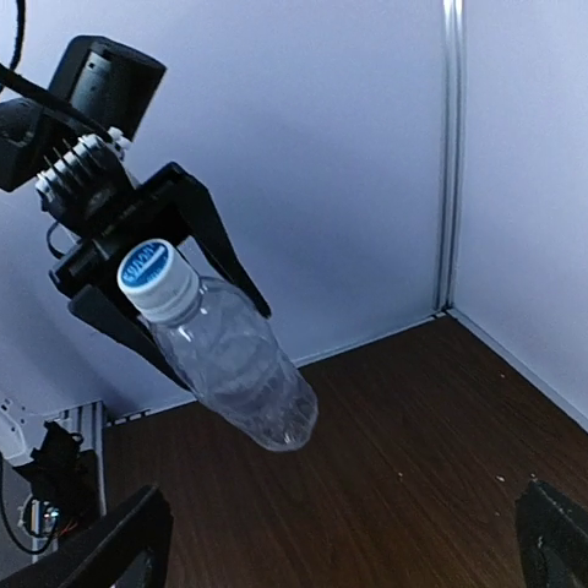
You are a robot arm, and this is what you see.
with the gripper stationary, does the bottle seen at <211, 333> need to move left to line up with it? Reply YES or NO.
Answer:
NO
What camera-frame translation would place the cap seen at <156, 278> exactly where the bottle seen at <211, 333> is (left/right, up/down, forward/back)? In inches, please. Use signs: + is left and down and forward.
Answer:
(-0.7, 0.9, 0.9)
